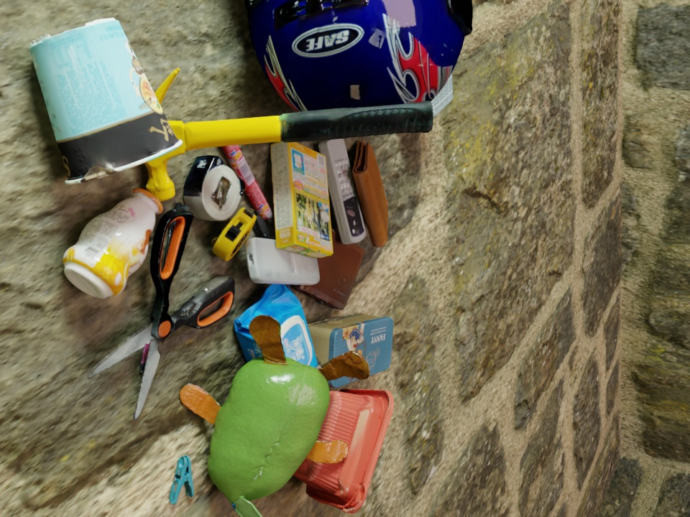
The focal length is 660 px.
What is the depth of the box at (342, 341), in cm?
98.5
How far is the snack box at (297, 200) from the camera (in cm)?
84.7
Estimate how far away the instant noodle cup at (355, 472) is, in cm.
89.7
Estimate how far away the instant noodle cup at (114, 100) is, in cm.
57.6
